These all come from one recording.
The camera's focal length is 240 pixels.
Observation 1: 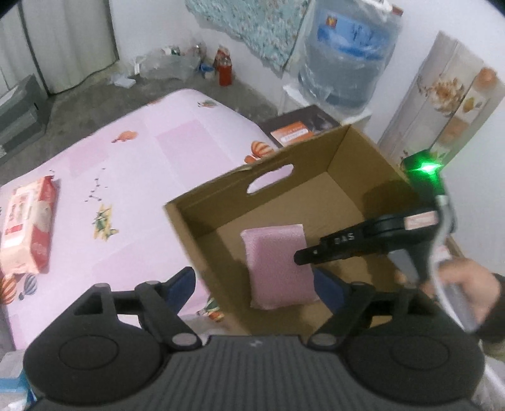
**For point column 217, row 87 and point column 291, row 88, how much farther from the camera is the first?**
56.6 centimetres.

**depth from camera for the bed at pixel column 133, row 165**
Roughly 38.1 centimetres.

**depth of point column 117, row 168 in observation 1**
The camera is 37.6 centimetres from point column 117, row 168 in observation 1.

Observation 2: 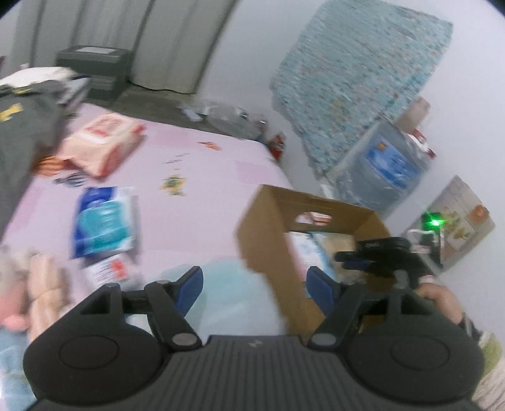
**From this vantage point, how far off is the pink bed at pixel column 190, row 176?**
46.5 centimetres.

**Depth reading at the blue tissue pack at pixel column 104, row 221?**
It's about 25.8 centimetres away.

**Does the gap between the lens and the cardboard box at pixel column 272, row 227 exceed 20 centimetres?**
Yes.

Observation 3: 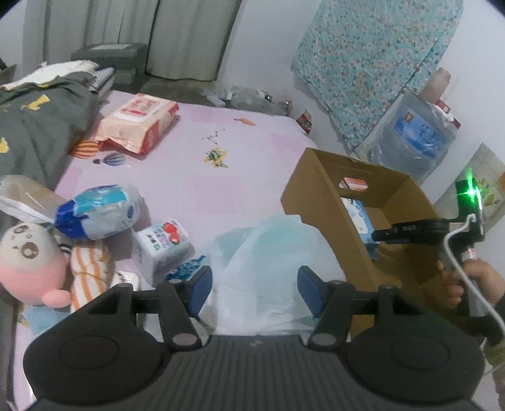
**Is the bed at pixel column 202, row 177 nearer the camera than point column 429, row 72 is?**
Yes.

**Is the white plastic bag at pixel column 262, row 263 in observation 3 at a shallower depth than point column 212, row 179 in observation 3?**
Yes.

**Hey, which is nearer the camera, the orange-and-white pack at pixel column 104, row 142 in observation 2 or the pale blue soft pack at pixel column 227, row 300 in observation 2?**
I'd say the pale blue soft pack.

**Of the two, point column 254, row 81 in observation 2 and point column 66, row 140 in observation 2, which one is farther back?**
Farther: point column 254, row 81 in observation 2

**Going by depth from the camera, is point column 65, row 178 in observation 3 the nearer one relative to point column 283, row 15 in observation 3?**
Yes.

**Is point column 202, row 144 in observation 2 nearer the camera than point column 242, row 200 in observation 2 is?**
No.

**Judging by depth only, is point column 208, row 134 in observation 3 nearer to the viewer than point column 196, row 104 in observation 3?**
Yes.

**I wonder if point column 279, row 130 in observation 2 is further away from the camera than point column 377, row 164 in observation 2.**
Yes.

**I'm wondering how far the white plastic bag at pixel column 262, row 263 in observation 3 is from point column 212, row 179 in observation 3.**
23.8 centimetres

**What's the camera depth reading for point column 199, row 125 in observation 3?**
About 51.6 centimetres.

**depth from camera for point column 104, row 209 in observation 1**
Looks like 33.3 centimetres.

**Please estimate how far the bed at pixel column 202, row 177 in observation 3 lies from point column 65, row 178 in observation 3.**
I'd say 24.3 centimetres.

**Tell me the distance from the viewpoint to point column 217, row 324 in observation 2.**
Its depth is about 18.4 centimetres.

